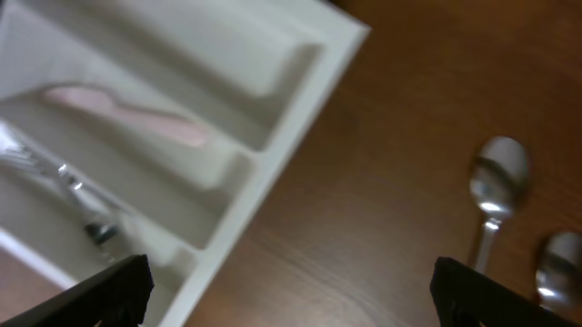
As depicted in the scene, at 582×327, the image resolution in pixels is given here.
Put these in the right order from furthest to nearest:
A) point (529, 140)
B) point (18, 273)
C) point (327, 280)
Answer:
point (18, 273) > point (327, 280) > point (529, 140)

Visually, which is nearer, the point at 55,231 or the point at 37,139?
the point at 37,139

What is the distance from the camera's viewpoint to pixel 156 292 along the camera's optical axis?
302 mm

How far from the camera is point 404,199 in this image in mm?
269

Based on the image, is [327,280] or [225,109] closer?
[225,109]

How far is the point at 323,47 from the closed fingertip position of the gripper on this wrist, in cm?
16.6

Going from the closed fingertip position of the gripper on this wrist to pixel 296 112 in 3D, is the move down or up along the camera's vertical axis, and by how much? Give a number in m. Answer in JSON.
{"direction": "up", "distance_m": 0.072}

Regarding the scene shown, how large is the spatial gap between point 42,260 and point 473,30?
43.3 centimetres

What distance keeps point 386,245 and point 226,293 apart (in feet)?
0.572

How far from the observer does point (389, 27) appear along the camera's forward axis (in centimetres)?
24.6

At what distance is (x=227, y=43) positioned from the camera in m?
0.266

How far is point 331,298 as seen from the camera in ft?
0.976

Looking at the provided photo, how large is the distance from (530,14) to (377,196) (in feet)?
0.616

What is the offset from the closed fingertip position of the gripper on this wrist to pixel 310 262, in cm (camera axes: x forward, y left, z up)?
(19.9, -2.2, -6.5)

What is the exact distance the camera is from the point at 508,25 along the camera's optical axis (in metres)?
0.232

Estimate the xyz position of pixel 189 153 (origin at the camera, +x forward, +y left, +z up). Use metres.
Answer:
(0.292, 0.098, 0.008)

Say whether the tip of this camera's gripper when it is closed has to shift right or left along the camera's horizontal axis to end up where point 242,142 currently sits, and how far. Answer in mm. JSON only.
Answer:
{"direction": "left", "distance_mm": 37}

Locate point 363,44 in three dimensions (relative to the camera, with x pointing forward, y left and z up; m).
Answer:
(0.251, -0.064, 0.101)

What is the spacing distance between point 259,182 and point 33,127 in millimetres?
224

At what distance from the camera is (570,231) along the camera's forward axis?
9.94 inches

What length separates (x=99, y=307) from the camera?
0.071 m

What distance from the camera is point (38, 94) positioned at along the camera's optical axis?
0.290 meters

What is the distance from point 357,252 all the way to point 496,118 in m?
0.169

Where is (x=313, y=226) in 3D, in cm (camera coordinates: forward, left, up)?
(28.7, -2.4, -6.2)

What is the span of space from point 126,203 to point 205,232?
73 mm

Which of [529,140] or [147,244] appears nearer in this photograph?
[529,140]

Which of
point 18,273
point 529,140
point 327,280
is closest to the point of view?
point 529,140
